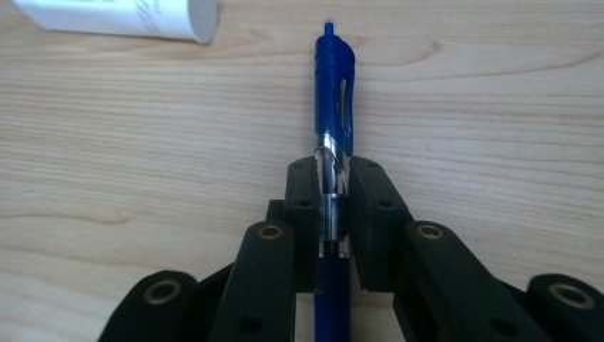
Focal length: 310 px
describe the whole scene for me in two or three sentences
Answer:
a black two-jaw gripper is holding a blue pen over a light wood-grain surface. a white cylindrical object lies on its side at the top left, partly out of view. the rest of the surface is clear.
depth of the blue pen at column 332, row 107
Answer:
10.3 centimetres
Compute the norm of the vector from the spot at column 27, row 173 to the blue pen at column 332, row 107.
Answer:
13.4 centimetres
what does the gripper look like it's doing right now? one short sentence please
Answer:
it's gripping a blue pen between its two jaws.
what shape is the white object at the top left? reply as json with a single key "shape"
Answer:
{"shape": "cylinder"}
